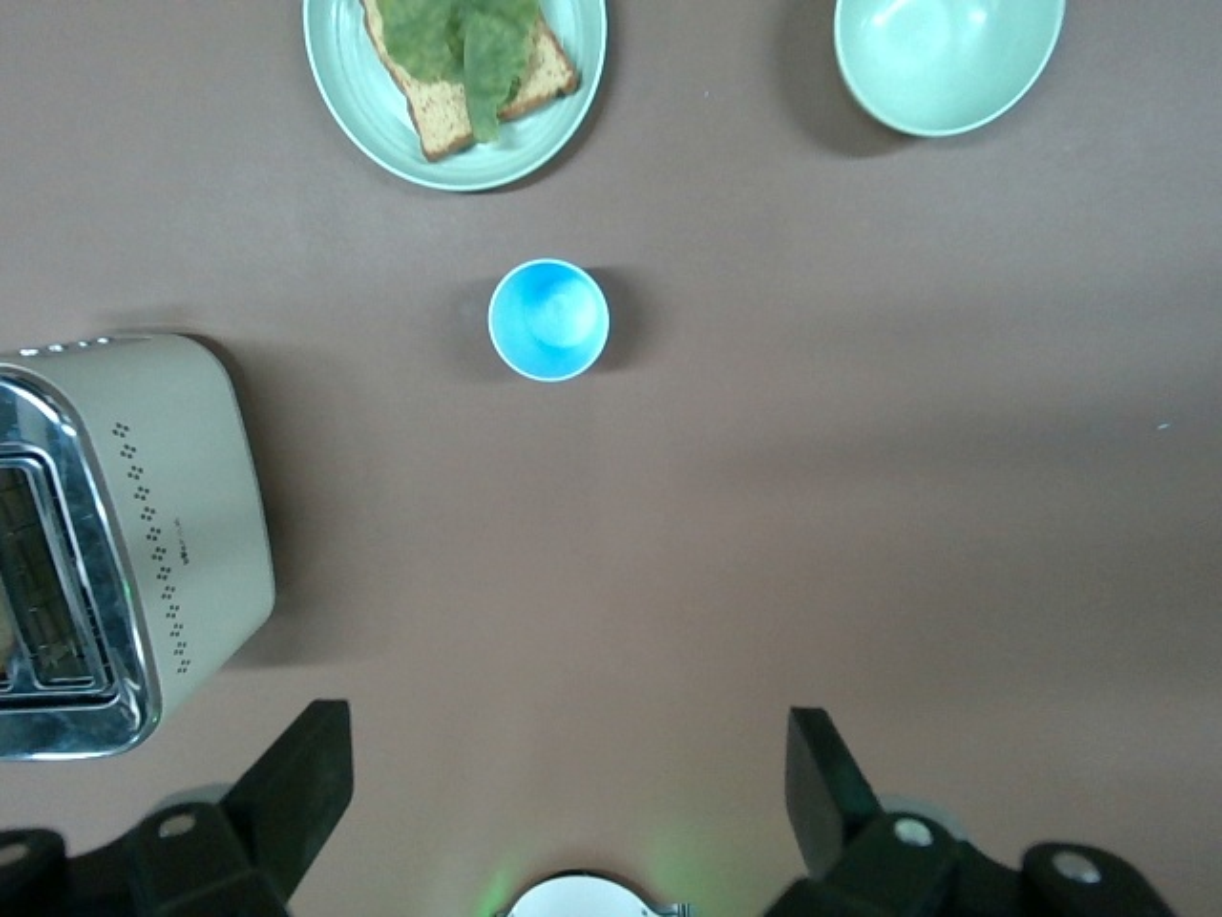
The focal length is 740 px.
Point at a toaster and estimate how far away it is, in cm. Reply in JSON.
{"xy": [182, 516], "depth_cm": 48.1}
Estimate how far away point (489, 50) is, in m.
0.464
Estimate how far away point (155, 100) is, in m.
0.517
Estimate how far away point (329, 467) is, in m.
0.590
